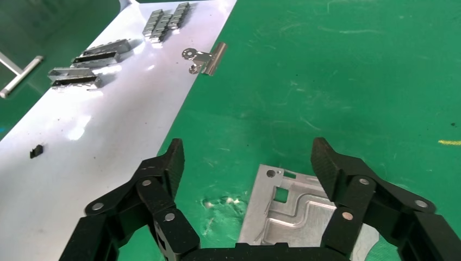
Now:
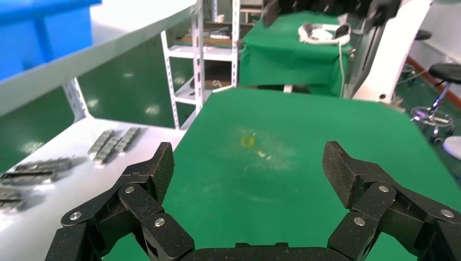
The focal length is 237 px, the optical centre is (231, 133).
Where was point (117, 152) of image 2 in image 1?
[171, 29]
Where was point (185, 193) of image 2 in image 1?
[259, 37]
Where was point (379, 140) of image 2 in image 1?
out of view
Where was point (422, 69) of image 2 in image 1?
out of view
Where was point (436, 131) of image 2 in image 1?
out of view
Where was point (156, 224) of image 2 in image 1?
on the gripper
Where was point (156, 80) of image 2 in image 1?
out of view
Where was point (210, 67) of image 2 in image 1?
out of view
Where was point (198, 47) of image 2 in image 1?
out of view
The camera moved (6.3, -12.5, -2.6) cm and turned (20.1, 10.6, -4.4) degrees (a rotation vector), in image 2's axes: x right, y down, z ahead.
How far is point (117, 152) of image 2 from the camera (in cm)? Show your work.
Same point in image 1: (171, 29)
Lens distortion: small
Without the rotation = (171, 29) rotated by (-20.1, -10.6, 4.4) degrees = (134, 109)
Shift in y = 109 - 152 = -43 px
Pixels from centre = 109 - 133 = -24 px
Depth = (focal length * move down - pixels from centre * move ahead) / shift = (237 * (-12.5) - (-24) * (-2.6)) / (-43) = (-2962.5 - 62.4) / (-43) = -3024.9 / (-43) = 70.3 cm
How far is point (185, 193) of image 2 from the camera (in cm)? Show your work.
Same point in image 1: (259, 37)
Lens distortion: small
Without the rotation = (259, 37) rotated by (-20.1, -10.6, 4.4) degrees = (218, 126)
Shift in y = 126 - 193 = -67 px
Pixels from centre = 126 - 133 = -7 px
Depth = (focal length * move down - pixels from centre * move ahead) / shift = (237 * (-12.5) - (-7) * (-2.6)) / (-67) = (-2962.5 - 18.2) / (-67) = -2980.7 / (-67) = 44.5 cm
